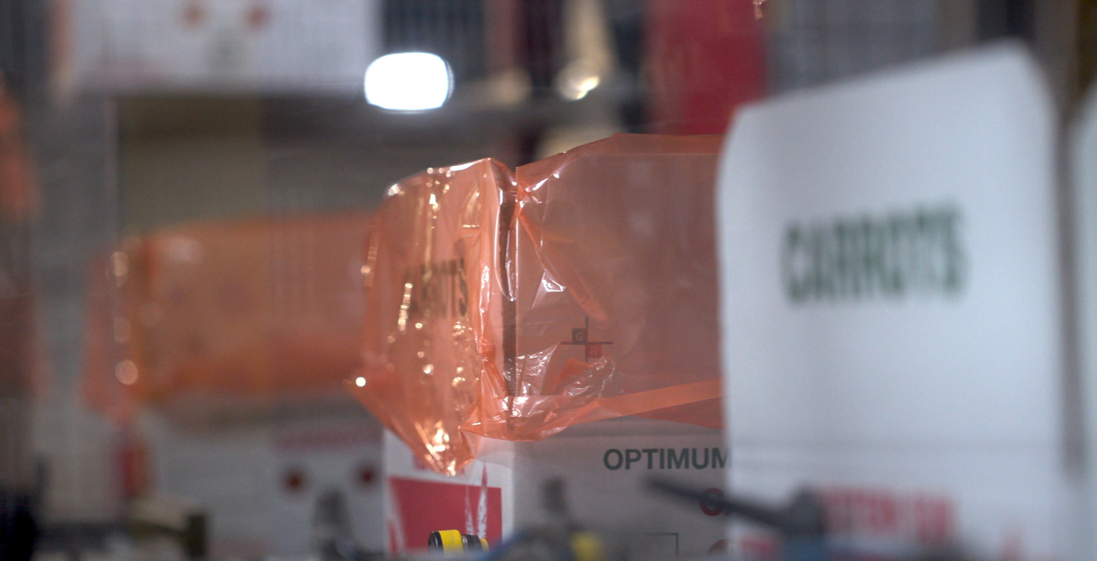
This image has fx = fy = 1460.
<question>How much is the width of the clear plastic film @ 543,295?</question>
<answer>My estimate is 0.45 metres.</answer>
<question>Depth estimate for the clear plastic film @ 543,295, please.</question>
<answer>Its depth is about 1.67 metres.</answer>
